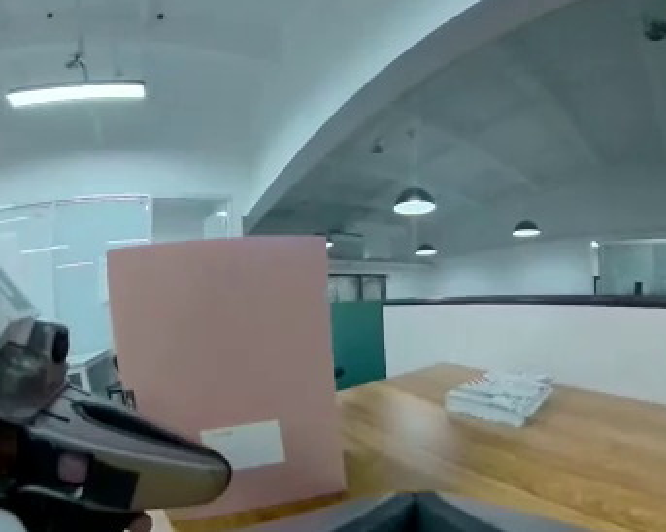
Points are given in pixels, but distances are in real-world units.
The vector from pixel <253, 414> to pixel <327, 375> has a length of 9 centimeters.
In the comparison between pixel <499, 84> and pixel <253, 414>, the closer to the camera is pixel <253, 414>.
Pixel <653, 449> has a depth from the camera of 21 centimeters.
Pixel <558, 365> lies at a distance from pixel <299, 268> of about 71 centimeters.
